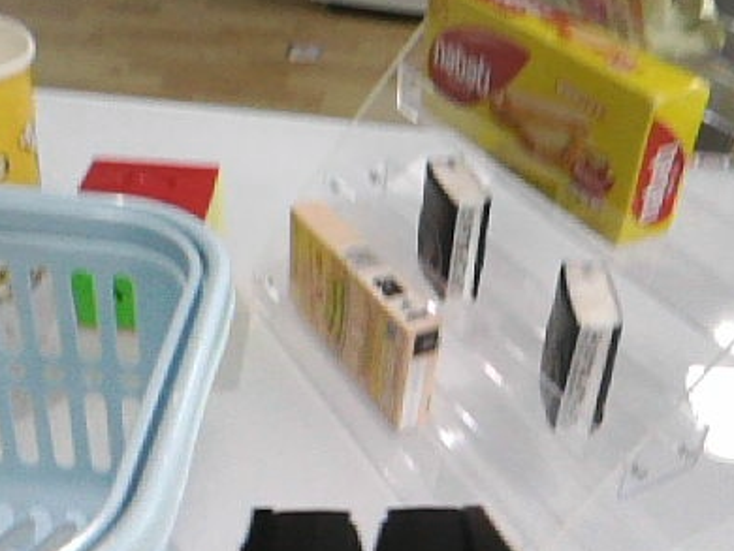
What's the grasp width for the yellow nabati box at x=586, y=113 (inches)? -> 3.5in
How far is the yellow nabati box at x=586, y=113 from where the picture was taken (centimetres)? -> 47.3cm
